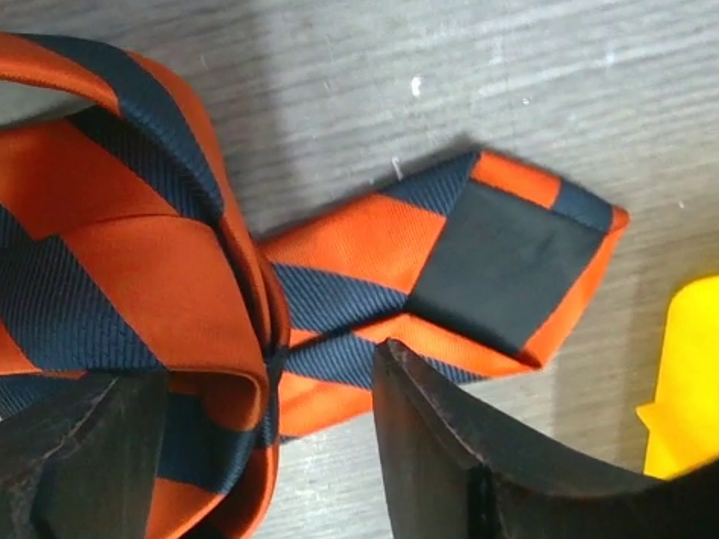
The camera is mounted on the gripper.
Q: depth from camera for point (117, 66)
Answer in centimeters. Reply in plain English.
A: Point (117, 66) sits about 11 cm away.
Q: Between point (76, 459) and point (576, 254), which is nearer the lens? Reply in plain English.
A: Point (76, 459), by the look of it.
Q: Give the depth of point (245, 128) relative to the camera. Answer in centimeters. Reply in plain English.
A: I'd say 15 cm.
